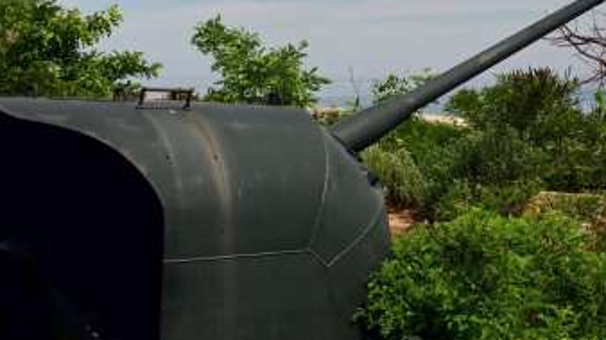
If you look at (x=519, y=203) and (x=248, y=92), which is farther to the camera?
(x=248, y=92)

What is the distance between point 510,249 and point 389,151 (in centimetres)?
700

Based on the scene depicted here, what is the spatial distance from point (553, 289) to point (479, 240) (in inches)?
20.0

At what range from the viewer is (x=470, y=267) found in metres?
5.22

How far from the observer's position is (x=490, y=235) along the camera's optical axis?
5.31 metres

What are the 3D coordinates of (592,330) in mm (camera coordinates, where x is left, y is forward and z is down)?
(-1625, 5035, 905)

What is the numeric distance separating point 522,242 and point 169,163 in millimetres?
2284

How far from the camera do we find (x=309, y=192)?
4.67 metres

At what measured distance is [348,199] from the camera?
16.2 ft

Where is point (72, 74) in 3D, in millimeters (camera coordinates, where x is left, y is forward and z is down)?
(2510, 10457, -1055)

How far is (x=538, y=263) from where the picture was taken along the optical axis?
531cm

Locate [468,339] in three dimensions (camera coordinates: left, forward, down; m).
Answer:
(-0.89, 4.89, 0.91)

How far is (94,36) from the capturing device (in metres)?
10.6

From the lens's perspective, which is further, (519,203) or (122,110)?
(519,203)

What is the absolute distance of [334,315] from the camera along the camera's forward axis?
482 cm

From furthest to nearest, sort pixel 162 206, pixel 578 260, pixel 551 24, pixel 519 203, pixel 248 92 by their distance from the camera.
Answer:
pixel 248 92 → pixel 519 203 → pixel 551 24 → pixel 578 260 → pixel 162 206

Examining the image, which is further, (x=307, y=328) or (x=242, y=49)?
(x=242, y=49)

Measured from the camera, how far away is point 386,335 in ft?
16.3

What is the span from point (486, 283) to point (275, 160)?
1444 millimetres

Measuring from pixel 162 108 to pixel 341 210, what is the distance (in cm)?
106

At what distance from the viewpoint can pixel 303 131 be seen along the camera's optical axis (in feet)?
16.1

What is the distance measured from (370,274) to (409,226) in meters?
5.24

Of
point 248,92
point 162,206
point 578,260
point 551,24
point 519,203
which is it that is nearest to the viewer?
point 162,206
